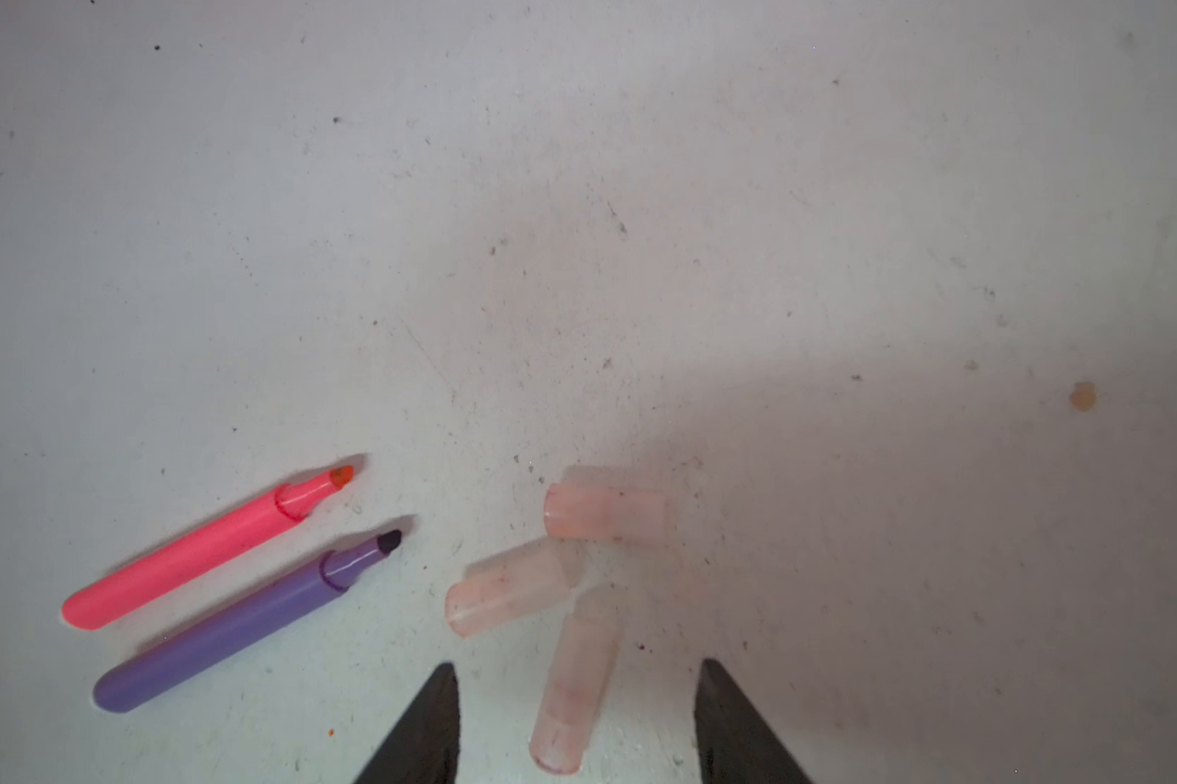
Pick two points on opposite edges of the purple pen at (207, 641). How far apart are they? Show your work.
Real size ≈ 11.9 cm
Edges: (95, 703), (401, 537)
Apparent size = √((401 − 95)² + (703 − 537)²) = 348 px
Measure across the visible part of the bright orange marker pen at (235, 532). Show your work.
Real size ≈ 11.9 cm
Edges: (66, 621), (353, 471)
Apparent size = √((353 − 66)² + (621 − 471)²) = 324 px
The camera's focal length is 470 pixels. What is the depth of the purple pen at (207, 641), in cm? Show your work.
Depth = focal length × real size ÷ apparent size = 470 × 11.9 ÷ 348 = 16.1 cm
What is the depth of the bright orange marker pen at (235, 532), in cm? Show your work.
Depth = focal length × real size ÷ apparent size = 470 × 11.9 ÷ 324 = 17.3 cm
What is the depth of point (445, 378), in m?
0.173
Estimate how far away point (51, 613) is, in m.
0.191
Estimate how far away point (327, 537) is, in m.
0.170
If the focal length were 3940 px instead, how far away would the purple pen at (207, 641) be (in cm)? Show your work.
Depth = focal length × real size ÷ apparent size = 3940 × 11.9 ÷ 348 = 134.7 cm
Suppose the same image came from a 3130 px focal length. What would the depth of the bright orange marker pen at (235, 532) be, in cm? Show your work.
Depth = focal length × real size ÷ apparent size = 3130 × 11.9 ÷ 324 = 115.0 cm
